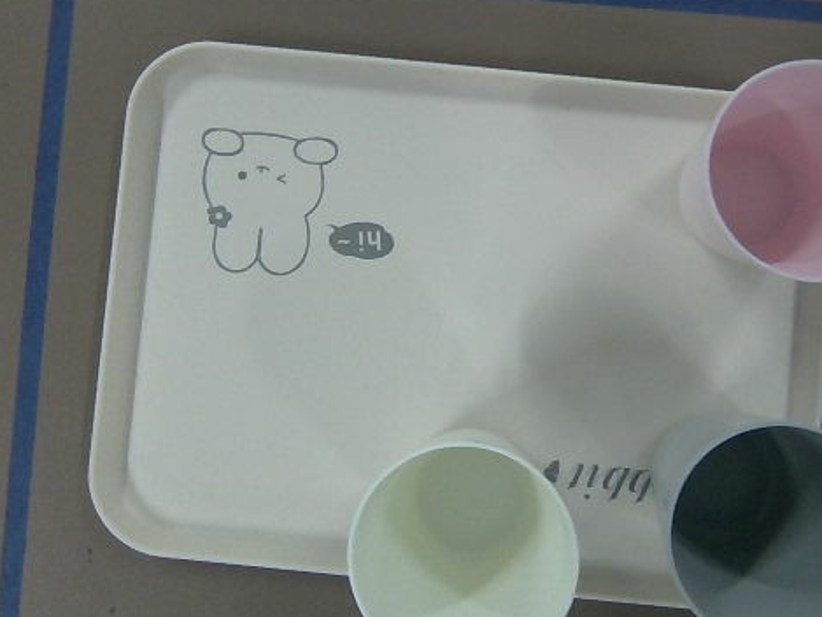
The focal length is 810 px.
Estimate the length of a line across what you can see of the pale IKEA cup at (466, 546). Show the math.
Physical span ≈ 8.3 cm
Edge pixels: (349, 546), (577, 546)
Apparent span = 577 - 349 = 228 px
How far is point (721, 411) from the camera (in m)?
0.36
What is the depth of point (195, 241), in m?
0.36
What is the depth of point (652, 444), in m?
0.36
